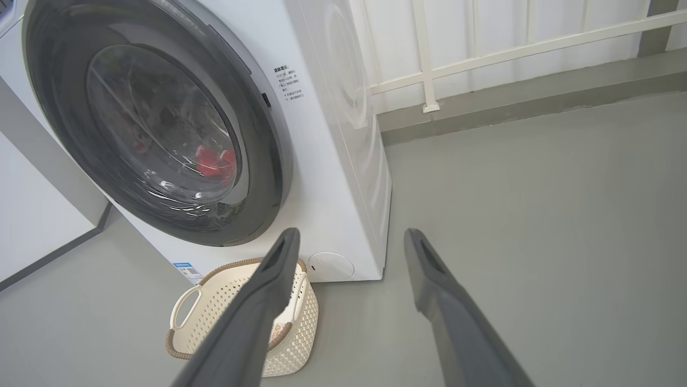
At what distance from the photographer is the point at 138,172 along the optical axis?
0.54 metres

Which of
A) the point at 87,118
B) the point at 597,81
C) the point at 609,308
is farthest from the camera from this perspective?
the point at 597,81

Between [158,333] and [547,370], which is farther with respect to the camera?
[158,333]

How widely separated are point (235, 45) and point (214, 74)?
0.151 feet

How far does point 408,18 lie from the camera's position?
97.5cm

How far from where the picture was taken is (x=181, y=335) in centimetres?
53.1

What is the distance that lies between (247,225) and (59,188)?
1443 mm

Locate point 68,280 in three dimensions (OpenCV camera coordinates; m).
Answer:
(-1.215, 0.394, 1.125)

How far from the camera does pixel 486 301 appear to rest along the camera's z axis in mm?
488

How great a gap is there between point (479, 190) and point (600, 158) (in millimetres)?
331

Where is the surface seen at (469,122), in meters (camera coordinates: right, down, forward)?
(0.509, -0.275, 1.026)

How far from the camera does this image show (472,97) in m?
1.12

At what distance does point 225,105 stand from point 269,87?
6.9 cm

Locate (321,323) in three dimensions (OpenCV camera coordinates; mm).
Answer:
(-41, 283, 567)

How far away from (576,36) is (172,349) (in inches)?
59.27

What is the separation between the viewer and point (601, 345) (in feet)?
1.22

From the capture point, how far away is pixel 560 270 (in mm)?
487

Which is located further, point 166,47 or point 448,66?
point 448,66

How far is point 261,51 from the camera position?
0.34 meters

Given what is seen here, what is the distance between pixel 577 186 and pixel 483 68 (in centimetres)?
69.0

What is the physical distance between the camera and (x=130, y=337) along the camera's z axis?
0.72 meters

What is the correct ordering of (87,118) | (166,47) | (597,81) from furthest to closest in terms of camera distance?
(597,81)
(87,118)
(166,47)

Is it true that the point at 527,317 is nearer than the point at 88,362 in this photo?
Yes
